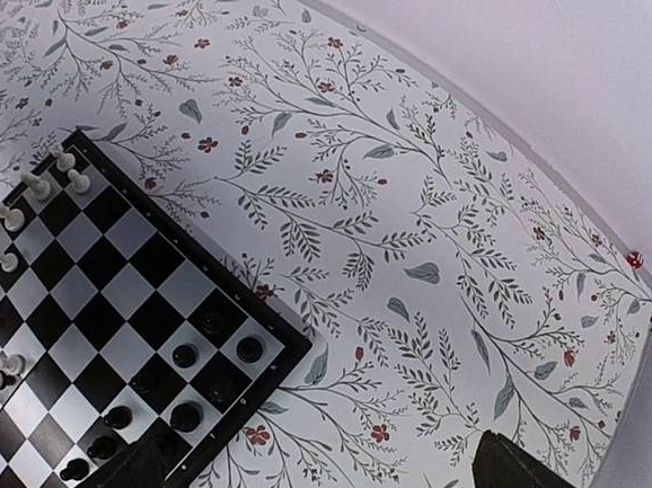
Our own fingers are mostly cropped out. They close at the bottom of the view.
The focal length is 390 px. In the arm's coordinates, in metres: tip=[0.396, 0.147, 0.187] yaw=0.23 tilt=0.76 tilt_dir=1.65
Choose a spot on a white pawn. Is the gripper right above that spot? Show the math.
White pawn: pixel (80, 180)
Where the gripper would land: (283, 416)
Offset right in the picture ≈ -0.168 m
Offset up in the picture ≈ 0.175 m
Picture right, in the arm's axes = (cos(yaw), sin(yaw)) = (cos(0.23), sin(0.23)) = (0.974, 0.228)
Picture up, in the arm's axes = (-sin(yaw), cos(yaw)) = (-0.228, 0.974)
Move = offset right × picture right + offset up × picture up = -0.168 × (0.974, 0.228) + 0.175 × (-0.228, 0.974) = (-0.204, 0.132) m
New position = tip + move = (0.396, 0.147) + (-0.204, 0.132) = (0.192, 0.279) m
Length of the move = √((-0.204)² + 0.132²) = 0.243 m
Lined up (within 0.02 m)? 0.243 ≥ 0.02, so no
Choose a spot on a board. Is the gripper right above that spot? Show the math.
Board: pixel (111, 287)
Where the gripper would land: (283, 416)
Offset right in the picture ≈ -0.128 m
Offset up in the picture ≈ 0.090 m
Picture right, in the arm's axes = (cos(yaw), sin(yaw)) = (cos(0.23), sin(0.23)) = (0.974, 0.228)
Picture up, in the arm's axes = (-sin(yaw), cos(yaw)) = (-0.228, 0.974)
Move = offset right × picture right + offset up × picture up = -0.128 × (0.974, 0.228) + 0.090 × (-0.228, 0.974) = (-0.145, 0.058) m
New position = tip + move = (0.396, 0.147) + (-0.145, 0.058) = (0.251, 0.205) m
Length of the move = √((-0.145)² + 0.058²) = 0.156 m
Lined up (within 0.02 m)? 0.156 ≥ 0.02, so no
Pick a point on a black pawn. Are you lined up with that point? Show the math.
Black pawn: pixel (119, 417)
Where the gripper would land: (283, 416)
Offset right in the picture ≈ -0.114 m
Offset up in the picture ≈ -0.003 m
Picture right, in the arm's axes = (cos(yaw), sin(yaw)) = (cos(0.23), sin(0.23)) = (0.974, 0.228)
Picture up, in the arm's axes = (-sin(yaw), cos(yaw)) = (-0.228, 0.974)
Move = offset right × picture right + offset up × picture up = -0.114 × (0.974, 0.228) + (-0.003) × (-0.228, 0.974) = (-0.110, -0.029) m
New position = tip + move = (0.396, 0.147) + (-0.110, -0.029) = (0.286, 0.118) m
Length of the move = √((-0.110)² + (-0.029)²) = 0.114 m
Lined up (within 0.02 m)? 0.114 ≥ 0.02, so no
